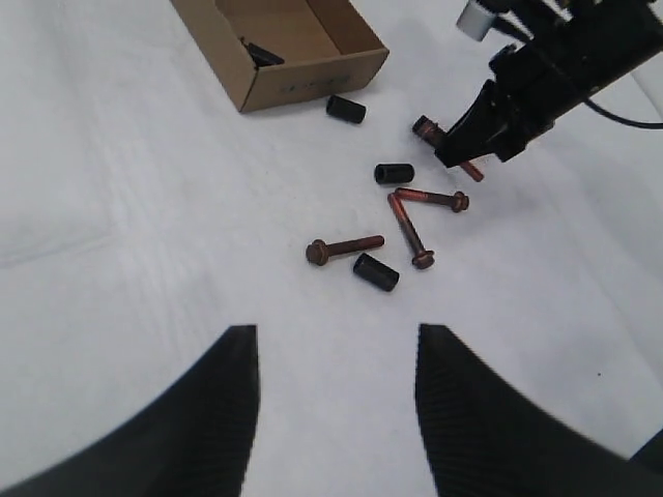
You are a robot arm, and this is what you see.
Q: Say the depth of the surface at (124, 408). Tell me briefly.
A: About 29.0 cm from the camera.
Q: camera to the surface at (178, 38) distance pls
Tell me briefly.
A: Close to 43.7 cm.
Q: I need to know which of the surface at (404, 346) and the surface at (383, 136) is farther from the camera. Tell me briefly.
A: The surface at (383, 136) is further away.
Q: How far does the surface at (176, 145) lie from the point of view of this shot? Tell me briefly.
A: The surface at (176, 145) sits about 38.6 cm away.
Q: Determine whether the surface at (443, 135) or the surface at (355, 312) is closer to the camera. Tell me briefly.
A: the surface at (355, 312)
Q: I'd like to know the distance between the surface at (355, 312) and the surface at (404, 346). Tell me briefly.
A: Just about 4.5 cm.
